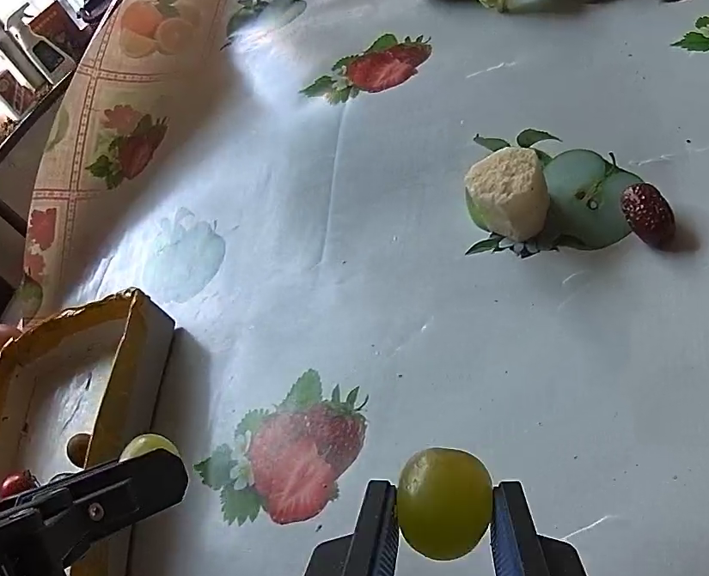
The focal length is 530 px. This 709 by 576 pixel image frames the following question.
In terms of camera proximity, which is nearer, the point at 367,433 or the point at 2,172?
the point at 367,433

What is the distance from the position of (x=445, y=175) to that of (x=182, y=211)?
0.690 feet

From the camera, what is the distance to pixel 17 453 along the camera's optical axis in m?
0.35

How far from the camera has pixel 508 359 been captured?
0.20 m

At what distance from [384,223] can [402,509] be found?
7.55 inches

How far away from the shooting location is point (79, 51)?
48.06 inches

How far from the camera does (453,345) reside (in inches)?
8.76

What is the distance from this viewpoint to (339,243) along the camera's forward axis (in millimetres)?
293

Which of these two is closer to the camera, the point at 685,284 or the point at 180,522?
the point at 685,284

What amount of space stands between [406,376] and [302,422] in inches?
2.09

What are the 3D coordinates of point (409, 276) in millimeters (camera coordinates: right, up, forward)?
(27, 5, 257)

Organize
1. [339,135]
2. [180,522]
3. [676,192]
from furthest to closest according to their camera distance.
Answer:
[339,135] > [180,522] > [676,192]

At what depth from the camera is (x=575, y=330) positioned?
0.20 meters

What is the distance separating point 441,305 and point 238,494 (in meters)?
0.13

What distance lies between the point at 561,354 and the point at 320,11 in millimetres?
378

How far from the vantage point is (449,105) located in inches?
11.93

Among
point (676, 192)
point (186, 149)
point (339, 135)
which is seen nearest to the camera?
point (676, 192)

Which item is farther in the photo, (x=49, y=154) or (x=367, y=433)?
(x=49, y=154)

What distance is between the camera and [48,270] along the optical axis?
46.0 cm

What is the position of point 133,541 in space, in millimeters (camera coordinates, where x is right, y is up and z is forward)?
(-122, -127, 240)

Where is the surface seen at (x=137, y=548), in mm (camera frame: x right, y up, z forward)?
(-118, -129, 236)

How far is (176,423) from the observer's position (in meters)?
0.28

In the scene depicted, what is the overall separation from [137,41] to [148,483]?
48.5 centimetres
